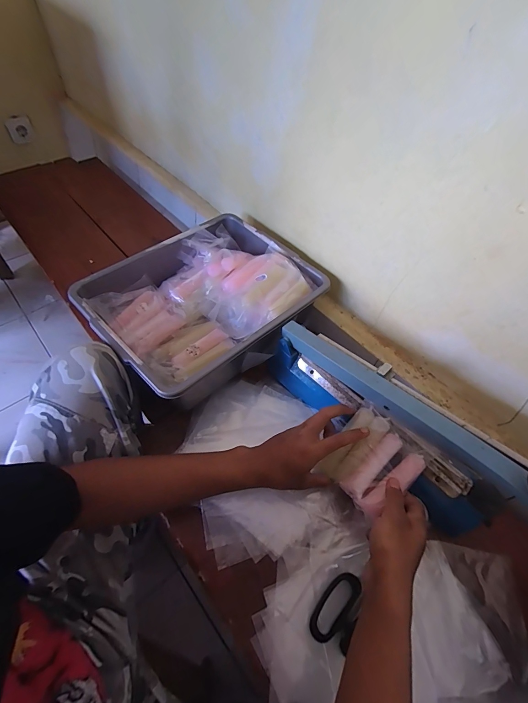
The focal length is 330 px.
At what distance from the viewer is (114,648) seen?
41.6 cm

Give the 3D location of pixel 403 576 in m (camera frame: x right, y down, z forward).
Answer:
(0.150, 0.242, 0.351)

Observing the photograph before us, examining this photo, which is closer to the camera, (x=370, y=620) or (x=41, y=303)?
(x=370, y=620)

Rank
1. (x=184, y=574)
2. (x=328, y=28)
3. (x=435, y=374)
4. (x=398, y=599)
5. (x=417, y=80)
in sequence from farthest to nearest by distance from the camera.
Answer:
(x=184, y=574) > (x=435, y=374) > (x=328, y=28) > (x=417, y=80) > (x=398, y=599)

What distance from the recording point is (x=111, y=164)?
3.435 feet

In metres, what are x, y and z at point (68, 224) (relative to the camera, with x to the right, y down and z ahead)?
(-0.554, -0.361, 0.924)

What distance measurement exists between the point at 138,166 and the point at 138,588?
3.673 ft

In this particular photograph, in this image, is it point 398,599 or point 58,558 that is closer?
point 398,599

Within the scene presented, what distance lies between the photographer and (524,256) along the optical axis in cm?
40.0

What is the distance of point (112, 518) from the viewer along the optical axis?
0.407m

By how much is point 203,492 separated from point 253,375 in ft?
0.778

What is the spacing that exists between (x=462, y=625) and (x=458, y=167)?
576mm

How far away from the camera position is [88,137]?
132.7 cm

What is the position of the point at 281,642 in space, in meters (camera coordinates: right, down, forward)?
(0.022, 0.365, 0.410)

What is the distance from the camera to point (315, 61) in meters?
0.493

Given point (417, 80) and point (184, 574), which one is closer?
point (417, 80)

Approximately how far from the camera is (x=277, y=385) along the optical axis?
61.8 cm

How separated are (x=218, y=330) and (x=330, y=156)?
0.361m

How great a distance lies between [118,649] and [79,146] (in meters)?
1.642

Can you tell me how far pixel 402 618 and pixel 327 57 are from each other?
71.4 centimetres

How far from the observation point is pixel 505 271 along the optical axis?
0.423 meters

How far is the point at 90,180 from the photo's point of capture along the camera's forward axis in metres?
0.925

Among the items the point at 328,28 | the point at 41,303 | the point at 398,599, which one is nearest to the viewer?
the point at 398,599
